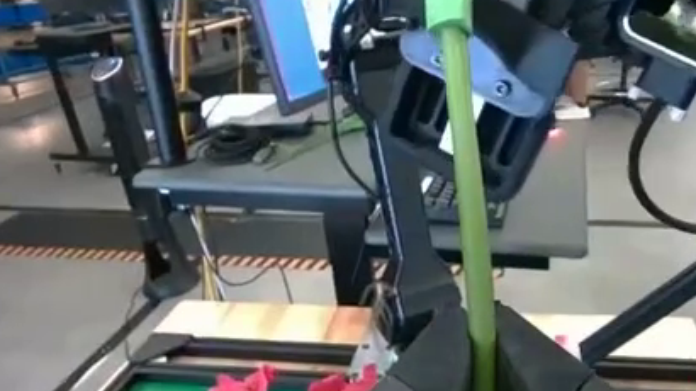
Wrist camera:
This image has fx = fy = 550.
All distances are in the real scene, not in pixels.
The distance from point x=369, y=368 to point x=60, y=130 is 531 cm.
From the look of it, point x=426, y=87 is 21 cm from the camera.
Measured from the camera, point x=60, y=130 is 526 cm away.
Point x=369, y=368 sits 66 cm from the camera.
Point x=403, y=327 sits 56 cm from the camera.
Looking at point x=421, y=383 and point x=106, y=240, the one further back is point x=106, y=240.
